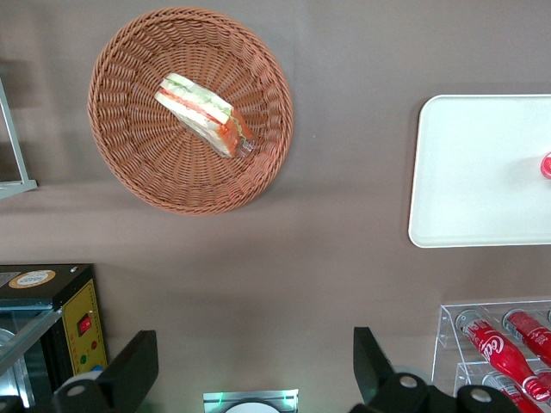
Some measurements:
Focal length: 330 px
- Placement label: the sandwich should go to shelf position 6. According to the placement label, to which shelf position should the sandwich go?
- Shelf position 6
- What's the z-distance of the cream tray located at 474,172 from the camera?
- Approx. 0.578m.
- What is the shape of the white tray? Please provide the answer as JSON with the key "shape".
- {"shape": "rectangle with rounded corners"}
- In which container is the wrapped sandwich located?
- The wrapped sandwich is in the wicker basket.
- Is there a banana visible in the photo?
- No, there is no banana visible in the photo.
